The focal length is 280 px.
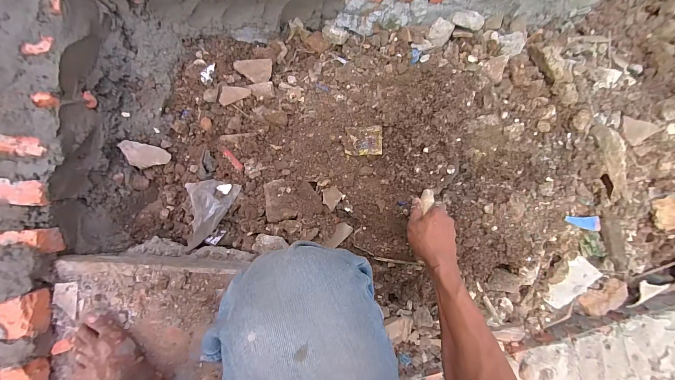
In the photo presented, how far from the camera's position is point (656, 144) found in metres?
0.651

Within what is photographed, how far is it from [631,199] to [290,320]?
0.907 metres

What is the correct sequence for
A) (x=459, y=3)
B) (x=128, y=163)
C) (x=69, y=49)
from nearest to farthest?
1. (x=69, y=49)
2. (x=128, y=163)
3. (x=459, y=3)

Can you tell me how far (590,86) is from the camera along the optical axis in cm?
64.8

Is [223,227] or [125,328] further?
[223,227]

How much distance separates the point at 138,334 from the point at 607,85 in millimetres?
1120

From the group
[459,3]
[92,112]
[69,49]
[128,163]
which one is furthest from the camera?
[459,3]

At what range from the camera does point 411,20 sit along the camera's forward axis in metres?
0.690

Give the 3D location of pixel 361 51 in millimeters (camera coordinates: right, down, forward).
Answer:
(54, -316, 648)

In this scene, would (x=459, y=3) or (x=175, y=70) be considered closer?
(x=175, y=70)

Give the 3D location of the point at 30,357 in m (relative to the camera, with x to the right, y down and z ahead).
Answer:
(-0.516, 0.281, 0.476)

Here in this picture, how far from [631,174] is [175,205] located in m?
1.093

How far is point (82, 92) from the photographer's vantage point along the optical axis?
51.7 centimetres

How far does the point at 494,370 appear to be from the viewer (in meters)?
0.346

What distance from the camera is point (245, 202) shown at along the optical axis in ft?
2.037

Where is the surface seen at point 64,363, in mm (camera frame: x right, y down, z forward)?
(-494, 314, 513)

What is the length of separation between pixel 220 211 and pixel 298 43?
0.434 metres

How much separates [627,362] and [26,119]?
51.41 inches

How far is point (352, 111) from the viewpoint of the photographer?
0.661 metres

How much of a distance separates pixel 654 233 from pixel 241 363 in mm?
1029

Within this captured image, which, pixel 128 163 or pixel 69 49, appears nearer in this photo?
pixel 69 49

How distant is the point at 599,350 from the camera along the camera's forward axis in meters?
0.640

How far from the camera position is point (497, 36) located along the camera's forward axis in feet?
2.206
